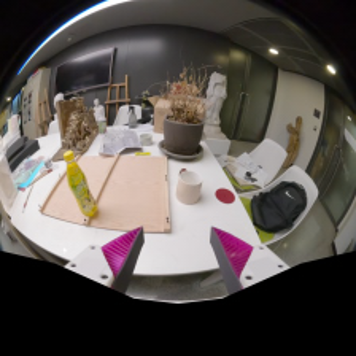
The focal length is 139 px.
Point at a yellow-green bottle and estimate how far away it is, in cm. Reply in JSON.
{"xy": [80, 185], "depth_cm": 31.4}
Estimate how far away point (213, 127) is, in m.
2.386
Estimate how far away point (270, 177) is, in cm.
114.3
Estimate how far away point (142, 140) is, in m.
0.862
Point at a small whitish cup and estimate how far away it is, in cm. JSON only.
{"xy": [190, 186], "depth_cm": 46.6}
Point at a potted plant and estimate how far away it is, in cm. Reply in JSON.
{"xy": [185, 121], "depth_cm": 70.2}
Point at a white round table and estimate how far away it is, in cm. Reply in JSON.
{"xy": [175, 239], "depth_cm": 39.4}
